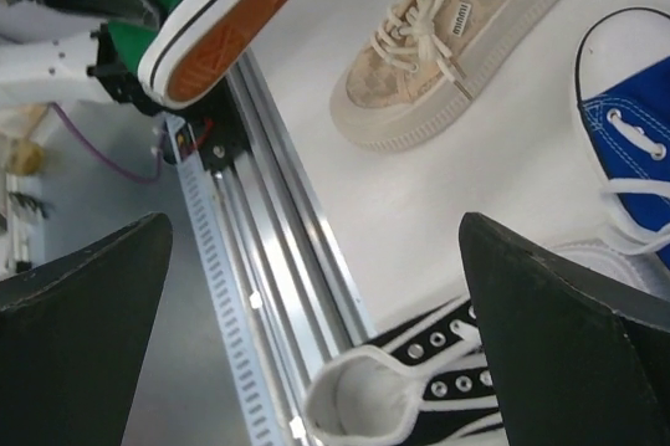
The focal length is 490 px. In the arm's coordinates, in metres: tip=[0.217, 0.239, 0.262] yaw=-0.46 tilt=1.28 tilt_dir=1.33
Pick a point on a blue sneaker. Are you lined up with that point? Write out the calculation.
Blue sneaker: at (648, 73)
Where the gripper would land if it went straight down: (528, 279)
Offset right in the image ≈ 0.096 m
Offset up in the image ≈ 0.111 m
Image right, in the arm's axes = (cos(yaw), sin(yaw)) = (cos(-0.46), sin(-0.46)) = (0.896, -0.444)
Image up, in the arm's axes = (-sin(yaw), cos(yaw)) = (0.444, 0.896)
Move = offset right × image right + offset up × image up = 0.096 × (0.896, -0.444) + 0.111 × (0.444, 0.896) = (0.135, 0.057) m
Target = tip + move = (0.217, 0.239) + (0.135, 0.057) = (0.352, 0.296) m
Distance to move = √(0.135² + 0.057²) = 0.147 m
Lined up (within 0.02 m)? 0.147 ≥ 0.02, so no
